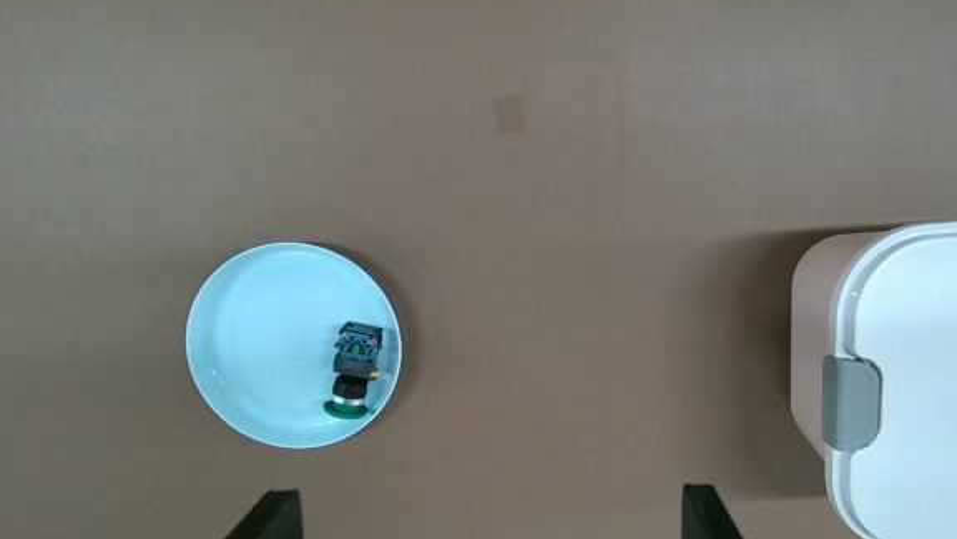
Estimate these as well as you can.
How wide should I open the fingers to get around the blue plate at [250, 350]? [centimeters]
About 18.5 centimeters.
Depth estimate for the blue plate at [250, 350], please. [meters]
About 0.566 meters.
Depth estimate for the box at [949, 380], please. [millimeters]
About 430 millimeters.
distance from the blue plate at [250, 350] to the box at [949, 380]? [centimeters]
About 54.8 centimeters.
